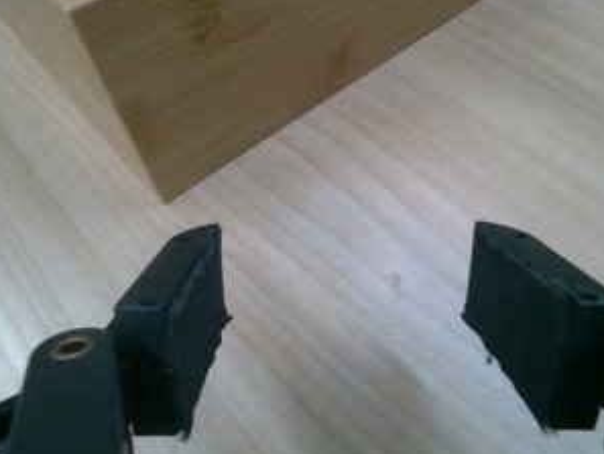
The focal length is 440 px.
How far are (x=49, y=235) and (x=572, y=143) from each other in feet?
0.637

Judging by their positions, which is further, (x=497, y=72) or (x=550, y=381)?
(x=497, y=72)

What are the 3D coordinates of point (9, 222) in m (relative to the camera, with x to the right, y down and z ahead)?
(-0.101, -0.001, 0.154)

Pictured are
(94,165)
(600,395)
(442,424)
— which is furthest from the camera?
(94,165)

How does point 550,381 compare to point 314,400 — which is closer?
point 550,381

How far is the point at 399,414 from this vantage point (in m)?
0.121

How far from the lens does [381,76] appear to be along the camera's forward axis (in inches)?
7.39

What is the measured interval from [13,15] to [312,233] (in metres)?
0.145

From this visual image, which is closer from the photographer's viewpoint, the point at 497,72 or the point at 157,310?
the point at 157,310

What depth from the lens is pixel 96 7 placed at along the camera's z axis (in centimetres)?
9.6

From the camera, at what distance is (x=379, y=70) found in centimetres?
19.0

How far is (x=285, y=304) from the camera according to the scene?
137mm

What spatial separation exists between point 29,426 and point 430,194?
136 mm

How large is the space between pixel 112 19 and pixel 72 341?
0.242 feet

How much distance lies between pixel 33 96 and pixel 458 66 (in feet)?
0.595

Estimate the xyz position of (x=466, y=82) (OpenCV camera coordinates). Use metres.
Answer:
(0.070, -0.062, 0.186)

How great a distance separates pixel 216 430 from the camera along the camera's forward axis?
0.393ft

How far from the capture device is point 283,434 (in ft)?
0.391

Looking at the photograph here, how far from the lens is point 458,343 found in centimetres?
13.0

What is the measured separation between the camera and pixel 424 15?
7.46 inches

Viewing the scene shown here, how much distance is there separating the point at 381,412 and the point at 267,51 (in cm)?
11.4

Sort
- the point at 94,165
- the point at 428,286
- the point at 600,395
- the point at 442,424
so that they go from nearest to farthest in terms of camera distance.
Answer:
the point at 600,395 < the point at 442,424 < the point at 428,286 < the point at 94,165

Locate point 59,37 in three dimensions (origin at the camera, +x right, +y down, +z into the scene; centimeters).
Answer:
(-6.4, -5.0, 11.7)
